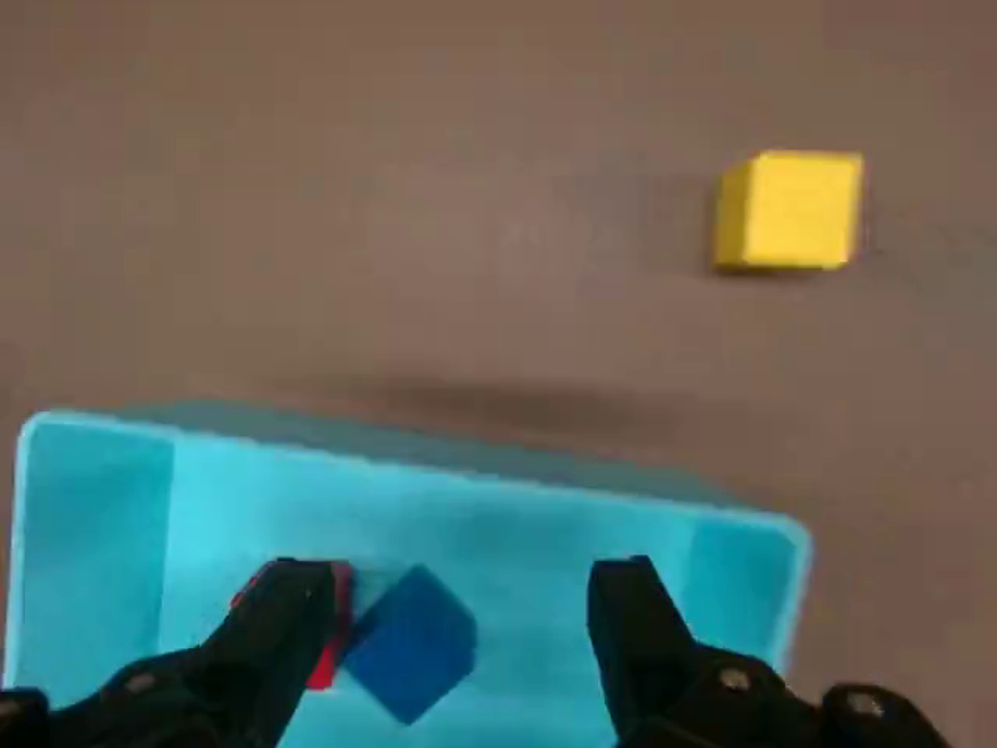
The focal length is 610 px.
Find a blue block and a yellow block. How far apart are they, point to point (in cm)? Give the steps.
Blue block: at (410, 653), depth ≈ 29.6 cm
Yellow block: at (787, 214), depth ≈ 27.4 cm
Offset across the image ≈ 27.4 cm
Depth offset = 29.6 - 27.4 = 2.2 cm
Straight-line distance = √(offset across the image² + depth offset²) = √(27.4² + 2.2²) = 27.5 cm
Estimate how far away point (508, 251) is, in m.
0.323
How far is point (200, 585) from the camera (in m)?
0.344
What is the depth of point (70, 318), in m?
0.327
